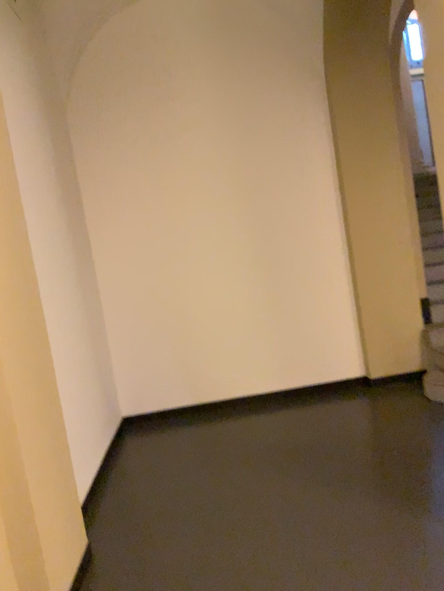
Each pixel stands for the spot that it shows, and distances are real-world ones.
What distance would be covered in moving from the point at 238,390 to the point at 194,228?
154 centimetres

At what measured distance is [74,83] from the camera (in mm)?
4328

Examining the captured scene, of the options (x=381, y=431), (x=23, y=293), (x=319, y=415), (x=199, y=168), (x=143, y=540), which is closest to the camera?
(x=23, y=293)

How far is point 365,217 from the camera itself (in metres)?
4.39

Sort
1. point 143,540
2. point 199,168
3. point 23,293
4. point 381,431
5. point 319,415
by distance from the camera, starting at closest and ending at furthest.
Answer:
point 23,293 < point 143,540 < point 381,431 < point 319,415 < point 199,168

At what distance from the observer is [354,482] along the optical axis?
293 cm

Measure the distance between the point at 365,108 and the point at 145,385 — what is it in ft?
10.3

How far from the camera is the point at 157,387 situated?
4.55 metres

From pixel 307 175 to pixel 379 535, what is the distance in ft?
10.0

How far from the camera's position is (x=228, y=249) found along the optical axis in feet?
14.7

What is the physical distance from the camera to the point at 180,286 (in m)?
4.50

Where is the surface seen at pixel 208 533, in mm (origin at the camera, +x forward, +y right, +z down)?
(2641, -68, 1306)

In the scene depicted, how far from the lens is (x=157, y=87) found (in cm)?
439

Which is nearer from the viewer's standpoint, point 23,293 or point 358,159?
point 23,293

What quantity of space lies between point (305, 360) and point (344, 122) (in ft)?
7.10

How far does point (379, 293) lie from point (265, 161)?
5.12 feet

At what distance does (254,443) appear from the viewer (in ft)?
12.4

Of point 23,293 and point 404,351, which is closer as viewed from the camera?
point 23,293

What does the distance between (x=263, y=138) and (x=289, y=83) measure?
535 mm

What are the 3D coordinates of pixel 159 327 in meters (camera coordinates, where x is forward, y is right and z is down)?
(4.51, -0.56, 0.35)

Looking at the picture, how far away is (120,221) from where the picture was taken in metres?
4.45

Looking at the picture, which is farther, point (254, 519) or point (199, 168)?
point (199, 168)

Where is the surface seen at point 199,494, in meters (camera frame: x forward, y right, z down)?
(3.10, -0.14, 1.29)
